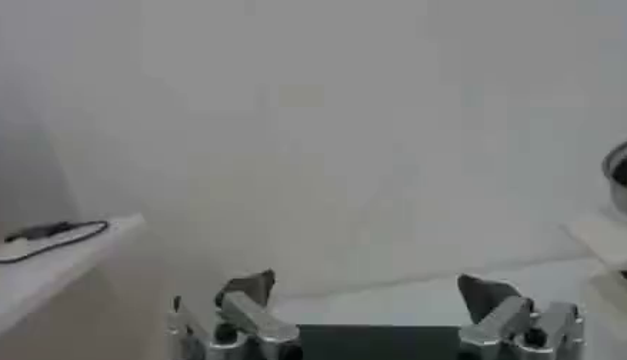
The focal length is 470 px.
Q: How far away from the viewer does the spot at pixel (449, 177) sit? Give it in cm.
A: That's 66.8 centimeters.
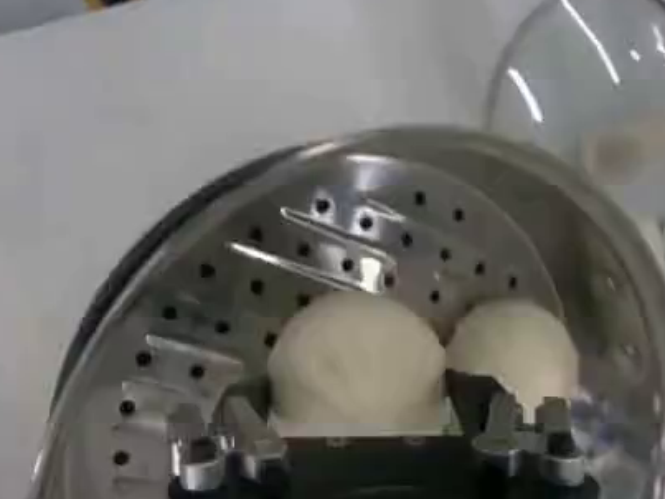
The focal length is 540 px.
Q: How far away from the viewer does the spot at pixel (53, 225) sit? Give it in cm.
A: That's 35.7 centimeters.
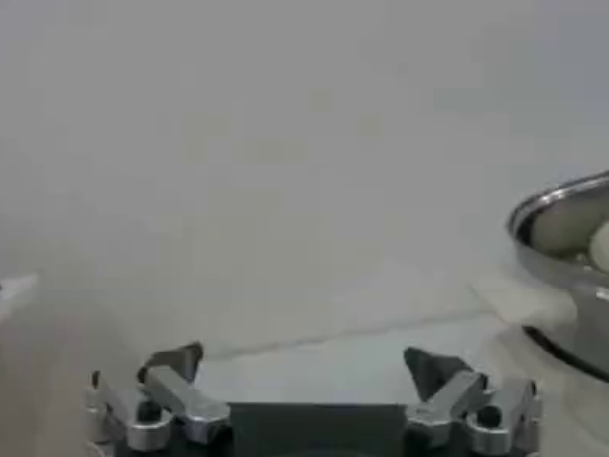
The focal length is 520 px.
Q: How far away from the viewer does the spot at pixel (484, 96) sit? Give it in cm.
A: That's 65.7 centimeters.
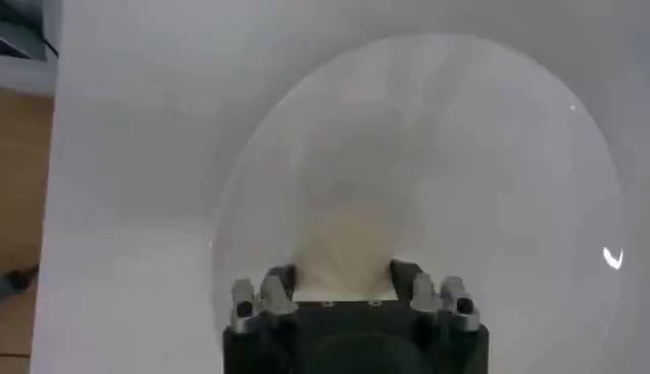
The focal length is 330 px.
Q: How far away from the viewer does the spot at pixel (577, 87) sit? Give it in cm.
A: That's 25.7 centimeters.
